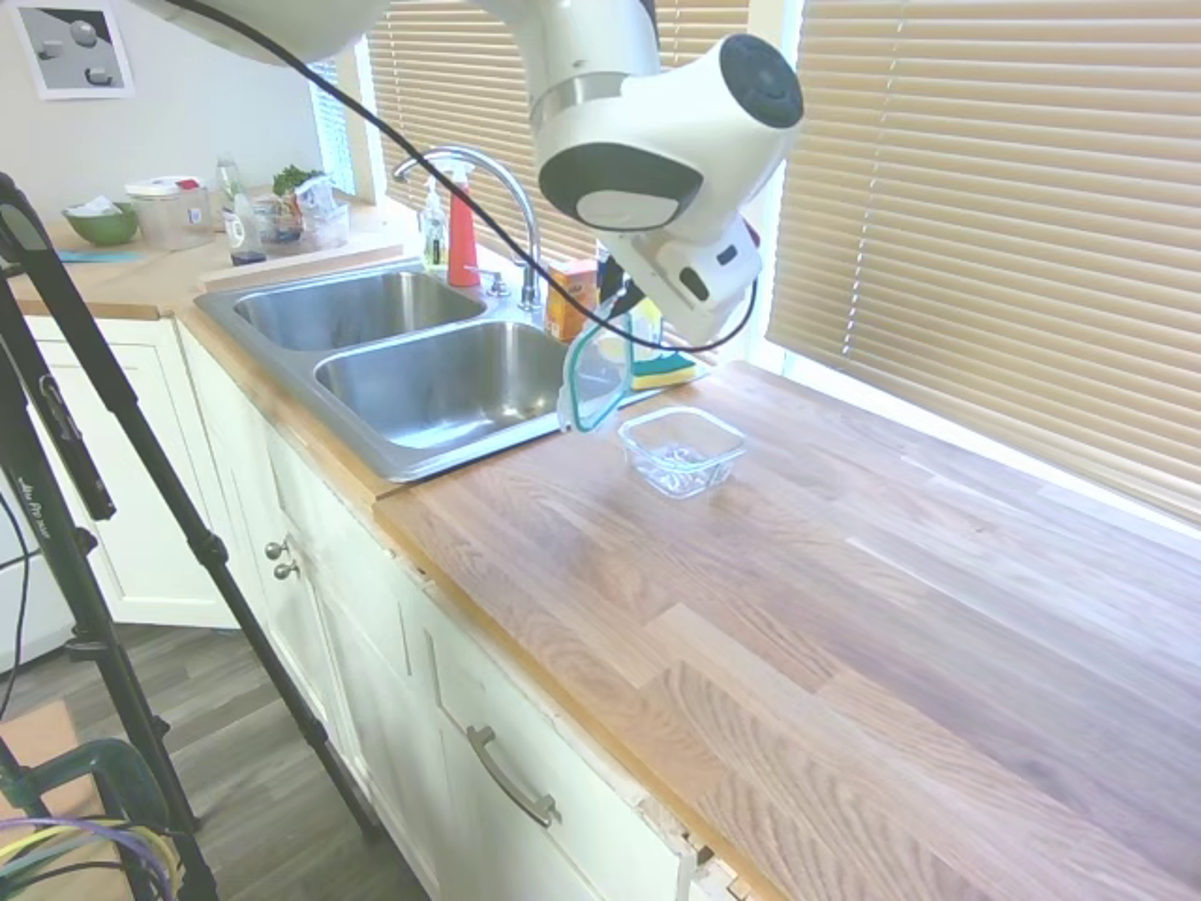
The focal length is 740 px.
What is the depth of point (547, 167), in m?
0.480
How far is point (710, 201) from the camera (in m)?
0.524
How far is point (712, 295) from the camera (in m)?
0.595
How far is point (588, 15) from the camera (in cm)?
47.8
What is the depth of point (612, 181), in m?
0.470
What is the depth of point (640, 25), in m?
0.492
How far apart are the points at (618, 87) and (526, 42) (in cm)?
8.9
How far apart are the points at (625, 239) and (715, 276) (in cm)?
10.6
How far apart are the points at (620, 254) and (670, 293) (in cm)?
6.3
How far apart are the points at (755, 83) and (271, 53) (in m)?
0.274
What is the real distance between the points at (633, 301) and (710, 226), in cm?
17.2
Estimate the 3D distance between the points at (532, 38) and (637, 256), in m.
0.207
